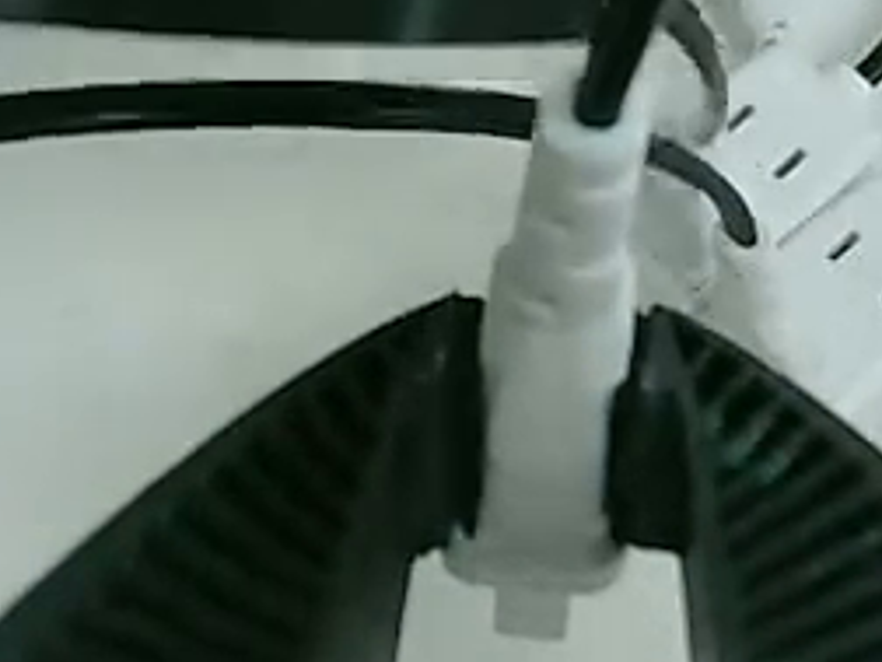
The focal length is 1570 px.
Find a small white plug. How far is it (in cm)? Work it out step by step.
Position in the image: (561, 288)
Opposite edges: (479, 341), (628, 364)
Span in pixels = sqrt((628 - 479)^2 + (364 - 341)^2) = 151 px
Physical span ≈ 1.2 cm
Depth = focal length * physical span / span in pixels = 1570 * 1.2 / 151 = 12.5 cm
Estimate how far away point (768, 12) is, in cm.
30.3
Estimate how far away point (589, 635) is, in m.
0.235
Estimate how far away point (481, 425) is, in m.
0.127
